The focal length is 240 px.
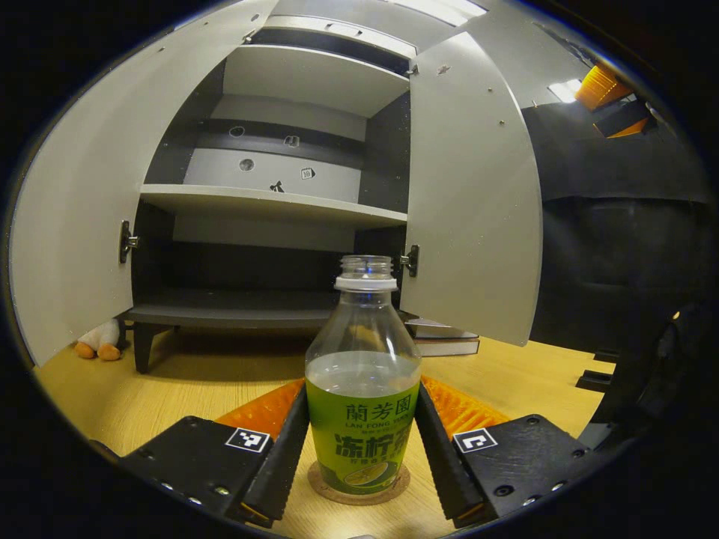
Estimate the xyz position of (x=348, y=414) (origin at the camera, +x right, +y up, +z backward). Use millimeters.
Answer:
(-5, -76, -91)

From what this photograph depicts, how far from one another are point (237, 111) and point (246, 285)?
546 millimetres

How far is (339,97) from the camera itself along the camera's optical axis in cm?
51.7

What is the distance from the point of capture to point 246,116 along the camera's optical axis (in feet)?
1.551

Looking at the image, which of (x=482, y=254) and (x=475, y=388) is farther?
(x=475, y=388)

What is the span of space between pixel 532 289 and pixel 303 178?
585mm

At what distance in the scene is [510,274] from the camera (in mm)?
239

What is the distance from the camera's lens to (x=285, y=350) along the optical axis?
0.477 metres

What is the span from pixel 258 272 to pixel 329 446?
501mm

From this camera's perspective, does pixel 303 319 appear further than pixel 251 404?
Yes

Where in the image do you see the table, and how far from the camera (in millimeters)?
(186, 382), 266 millimeters

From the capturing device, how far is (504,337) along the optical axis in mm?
236

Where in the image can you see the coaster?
(352, 499)

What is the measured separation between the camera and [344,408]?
0.092 meters

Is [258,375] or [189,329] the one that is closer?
[258,375]

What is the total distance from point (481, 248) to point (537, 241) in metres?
0.080

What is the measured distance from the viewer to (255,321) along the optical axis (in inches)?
11.71

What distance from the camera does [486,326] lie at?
10.29 inches

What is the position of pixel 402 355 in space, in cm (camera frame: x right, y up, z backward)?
(2.0, -4.6, -10.4)
